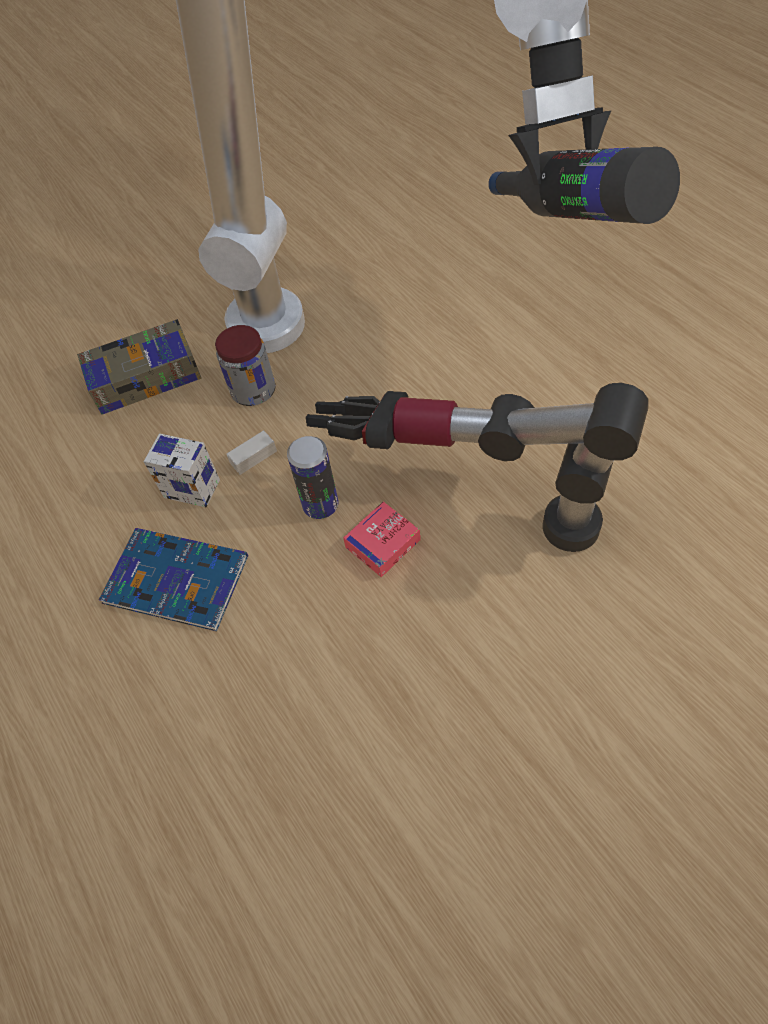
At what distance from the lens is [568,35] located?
854mm

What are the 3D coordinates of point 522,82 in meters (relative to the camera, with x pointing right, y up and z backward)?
(0.297, 0.922, -1.685)

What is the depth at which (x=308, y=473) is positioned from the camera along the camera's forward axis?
102.9 centimetres

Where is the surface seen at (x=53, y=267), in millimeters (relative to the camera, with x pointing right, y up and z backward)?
(-620, 458, -1472)

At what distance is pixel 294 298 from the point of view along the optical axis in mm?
1328

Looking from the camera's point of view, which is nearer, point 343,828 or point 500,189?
point 343,828

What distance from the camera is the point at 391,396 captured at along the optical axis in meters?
1.07

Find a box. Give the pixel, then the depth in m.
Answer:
(182, 470), 1.080 m

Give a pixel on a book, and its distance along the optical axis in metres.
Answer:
(175, 578), 1.081 metres

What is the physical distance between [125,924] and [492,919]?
15.85 inches

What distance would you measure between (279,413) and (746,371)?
73.0 centimetres

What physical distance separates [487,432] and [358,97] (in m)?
1.09

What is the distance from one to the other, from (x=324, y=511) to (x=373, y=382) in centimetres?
26.5

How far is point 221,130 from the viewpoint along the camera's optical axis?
99.7 cm

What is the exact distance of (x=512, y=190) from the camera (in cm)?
103.5

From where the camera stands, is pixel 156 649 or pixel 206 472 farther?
pixel 206 472

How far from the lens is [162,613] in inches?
41.50

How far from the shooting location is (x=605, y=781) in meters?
0.91

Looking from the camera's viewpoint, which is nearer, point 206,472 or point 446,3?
point 206,472
